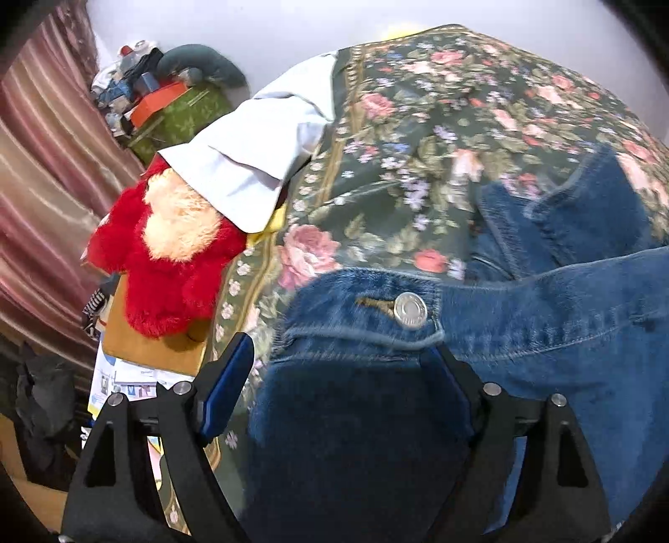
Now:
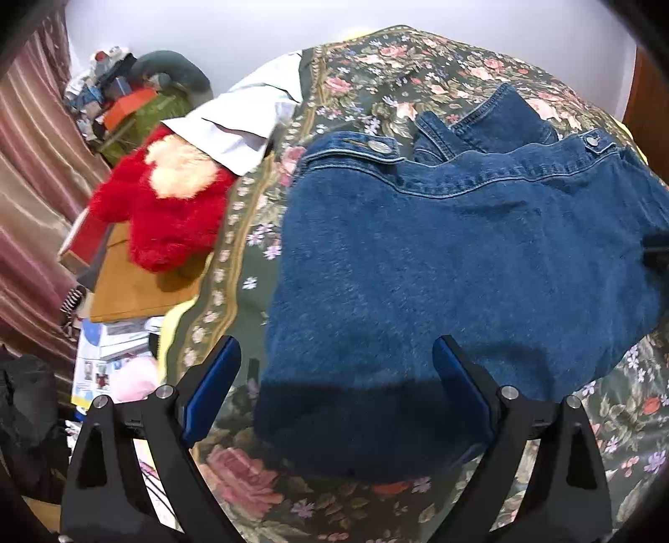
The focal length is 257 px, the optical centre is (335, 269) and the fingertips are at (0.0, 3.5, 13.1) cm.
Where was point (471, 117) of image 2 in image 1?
[559, 196]
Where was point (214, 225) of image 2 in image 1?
[215, 297]
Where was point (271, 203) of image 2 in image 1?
[263, 325]
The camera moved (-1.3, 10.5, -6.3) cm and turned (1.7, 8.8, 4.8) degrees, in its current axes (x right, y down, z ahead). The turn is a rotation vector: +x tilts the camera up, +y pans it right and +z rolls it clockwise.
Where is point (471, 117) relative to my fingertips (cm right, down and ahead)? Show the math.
Same point in image 1: (559, 196)
Lens distortion: too large to triangulate
Estimated depth ≈ 21.6 cm
Right of the camera ≈ 15.0 cm
Down from the camera ≈ -16.7 cm
From the fingertips = (right, down, depth) - fingertips = (15.0, -16.7, 21.6) - (0.0, 3.5, 13.1) = (15.0, -20.2, 8.5) cm
Is that point where the fingertips would close? no
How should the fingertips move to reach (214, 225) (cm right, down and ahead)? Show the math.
Same point in image 1: (215, 297)
Lens distortion: too large to triangulate
Estimated depth ≈ 29.4 cm
Right of the camera ≈ -15.1 cm
Down from the camera ≈ -5.5 cm
From the fingertips = (right, down, depth) - fingertips = (-15.1, -5.5, 29.4) - (0.0, 3.5, 13.1) = (-15.1, -9.0, 16.3) cm
Is that point where the fingertips would close? no
